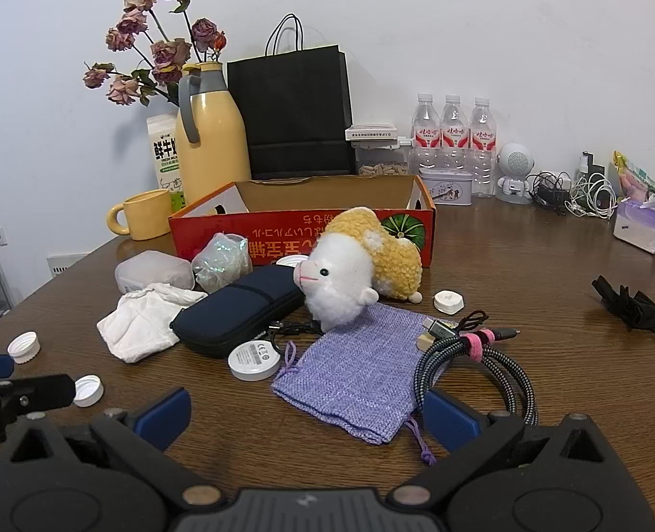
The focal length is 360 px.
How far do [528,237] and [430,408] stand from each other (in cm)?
48.5

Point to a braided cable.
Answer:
(495, 368)

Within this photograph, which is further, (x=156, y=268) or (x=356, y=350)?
(x=156, y=268)

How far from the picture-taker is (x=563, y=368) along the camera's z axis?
0.23 meters

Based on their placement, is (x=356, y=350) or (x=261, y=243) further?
(x=261, y=243)

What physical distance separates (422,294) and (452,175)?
0.39m

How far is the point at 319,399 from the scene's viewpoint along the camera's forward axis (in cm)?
21.4

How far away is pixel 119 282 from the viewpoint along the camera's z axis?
0.37 m

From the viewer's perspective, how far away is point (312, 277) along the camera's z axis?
267 mm

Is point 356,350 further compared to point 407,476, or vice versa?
point 356,350

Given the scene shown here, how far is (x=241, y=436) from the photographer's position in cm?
19.9

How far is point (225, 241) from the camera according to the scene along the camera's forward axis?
1.200 ft

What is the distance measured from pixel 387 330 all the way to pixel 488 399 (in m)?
0.10

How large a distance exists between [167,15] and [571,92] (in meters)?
1.01

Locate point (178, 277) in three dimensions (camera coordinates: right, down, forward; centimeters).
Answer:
(-16.2, 1.0, 36.4)

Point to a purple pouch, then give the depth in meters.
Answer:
(356, 373), 0.243 meters

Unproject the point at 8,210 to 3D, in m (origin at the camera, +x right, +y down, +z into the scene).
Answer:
(-1.367, -0.296, 1.077)

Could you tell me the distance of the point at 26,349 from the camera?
26.7cm

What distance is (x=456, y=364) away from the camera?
24.7 centimetres
